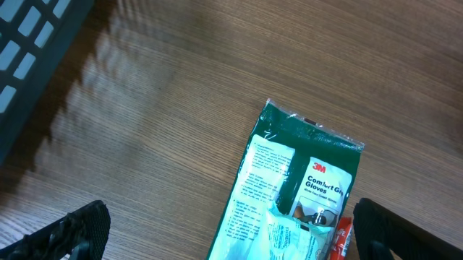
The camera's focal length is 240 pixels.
Nudging the red packet at pixel <341, 240> so it sits further from the image's vertical centre line means moving it which way, left or right? right
To approach the pale green packet at pixel <290, 239> from its side facing away from the gripper, should you come in from the left or right, in the camera's view? right
